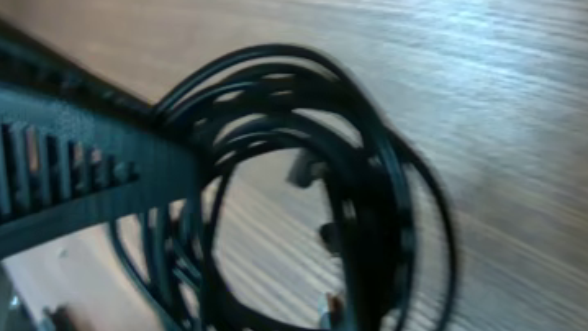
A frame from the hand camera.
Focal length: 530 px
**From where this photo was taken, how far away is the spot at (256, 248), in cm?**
34.2 centimetres.

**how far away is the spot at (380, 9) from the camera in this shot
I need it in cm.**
27.3 centimetres.

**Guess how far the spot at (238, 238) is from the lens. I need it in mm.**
358 millimetres.

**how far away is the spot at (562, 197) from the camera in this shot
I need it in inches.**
7.5 inches.

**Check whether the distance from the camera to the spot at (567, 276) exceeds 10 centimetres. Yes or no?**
Yes.

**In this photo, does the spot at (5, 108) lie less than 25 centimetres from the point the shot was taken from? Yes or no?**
Yes.

